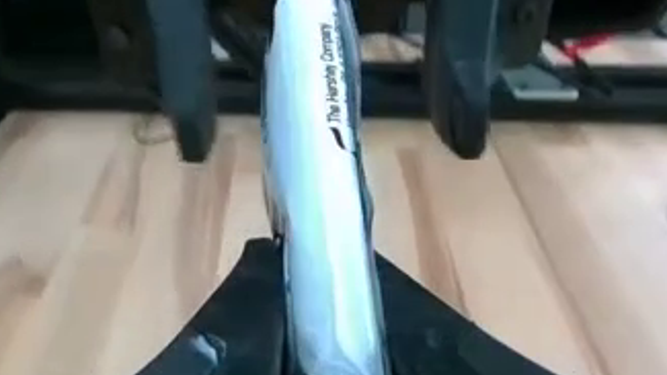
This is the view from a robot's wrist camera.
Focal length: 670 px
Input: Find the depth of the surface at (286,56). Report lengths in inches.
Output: About 3.7 in from the camera.
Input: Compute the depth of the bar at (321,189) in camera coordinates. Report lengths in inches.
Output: The camera is 3.3 in from the bar at (321,189).
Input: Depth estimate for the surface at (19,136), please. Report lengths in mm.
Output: 475 mm from the camera.
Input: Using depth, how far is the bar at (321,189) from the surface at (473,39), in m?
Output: 0.052 m
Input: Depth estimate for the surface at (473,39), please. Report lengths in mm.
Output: The camera is 120 mm from the surface at (473,39).
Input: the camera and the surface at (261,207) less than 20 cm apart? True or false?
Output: false
